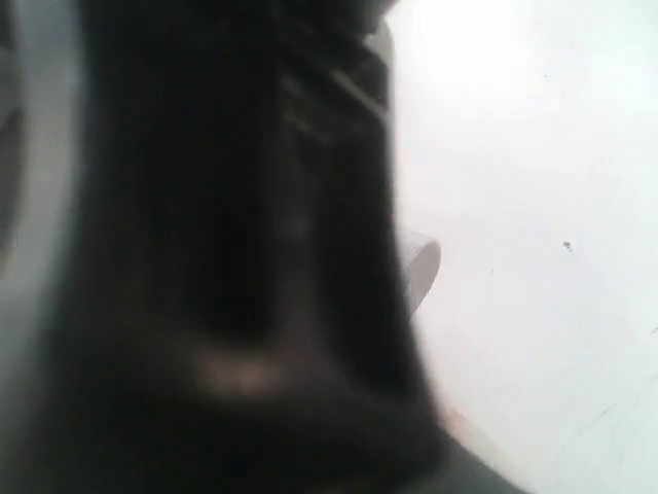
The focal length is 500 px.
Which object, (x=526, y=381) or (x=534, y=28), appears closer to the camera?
(x=526, y=381)

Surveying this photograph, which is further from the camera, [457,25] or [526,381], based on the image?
[457,25]

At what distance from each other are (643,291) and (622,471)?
0.093m

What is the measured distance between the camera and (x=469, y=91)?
29.5cm

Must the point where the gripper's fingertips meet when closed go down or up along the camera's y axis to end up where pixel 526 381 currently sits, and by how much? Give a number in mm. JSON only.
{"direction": "down", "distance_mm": 45}

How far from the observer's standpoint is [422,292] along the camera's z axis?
0.256 m

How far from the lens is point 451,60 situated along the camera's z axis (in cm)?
29.9

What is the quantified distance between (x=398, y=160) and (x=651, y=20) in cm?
21.0

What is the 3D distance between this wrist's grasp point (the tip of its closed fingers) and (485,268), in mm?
167

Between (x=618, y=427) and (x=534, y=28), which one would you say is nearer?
(x=618, y=427)

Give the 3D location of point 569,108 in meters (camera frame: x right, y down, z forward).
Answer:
(0.144, -0.069, 0.304)

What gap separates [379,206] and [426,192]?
1.06 inches

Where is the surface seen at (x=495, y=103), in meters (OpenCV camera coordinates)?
(0.097, -0.070, 0.296)

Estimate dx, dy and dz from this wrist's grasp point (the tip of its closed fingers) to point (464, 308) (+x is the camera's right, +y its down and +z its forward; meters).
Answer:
(0.067, 0.010, 0.137)

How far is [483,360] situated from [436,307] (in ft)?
0.112

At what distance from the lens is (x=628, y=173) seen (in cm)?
29.8

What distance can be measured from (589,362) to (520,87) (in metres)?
0.158

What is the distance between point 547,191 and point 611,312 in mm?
72

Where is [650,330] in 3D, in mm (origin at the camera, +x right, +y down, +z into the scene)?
(171, 56, 271)

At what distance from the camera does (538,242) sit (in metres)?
0.275

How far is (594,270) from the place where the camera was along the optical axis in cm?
27.6

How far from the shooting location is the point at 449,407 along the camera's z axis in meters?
0.243

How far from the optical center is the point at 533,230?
0.277 m

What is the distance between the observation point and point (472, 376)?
24.8cm
